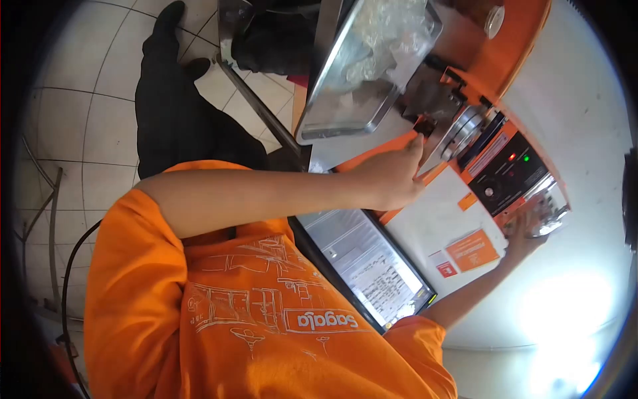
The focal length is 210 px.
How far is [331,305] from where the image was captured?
0.224 meters

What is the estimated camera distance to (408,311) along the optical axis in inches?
43.83

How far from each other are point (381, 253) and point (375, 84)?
4.021 ft

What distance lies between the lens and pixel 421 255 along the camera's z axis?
1.209 metres

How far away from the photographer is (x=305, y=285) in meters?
0.235

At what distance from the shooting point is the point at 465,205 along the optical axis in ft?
2.647

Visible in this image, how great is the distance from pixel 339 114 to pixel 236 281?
0.987ft

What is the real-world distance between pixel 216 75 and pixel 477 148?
1099 millimetres

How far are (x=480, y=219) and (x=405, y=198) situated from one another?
2.739 feet

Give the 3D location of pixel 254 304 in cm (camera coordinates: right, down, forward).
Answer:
(-7.9, 11.6, 19.7)

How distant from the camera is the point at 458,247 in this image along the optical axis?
37.15 inches

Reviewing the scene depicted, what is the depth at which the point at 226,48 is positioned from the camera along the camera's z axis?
0.610 meters

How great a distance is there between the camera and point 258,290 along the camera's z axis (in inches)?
8.20

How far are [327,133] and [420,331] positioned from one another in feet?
1.294

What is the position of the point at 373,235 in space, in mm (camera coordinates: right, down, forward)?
(346, 253, 1449)

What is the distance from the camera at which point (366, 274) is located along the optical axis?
1.234 metres

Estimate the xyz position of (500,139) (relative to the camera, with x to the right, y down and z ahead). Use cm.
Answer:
(37.4, -13.0, 30.4)
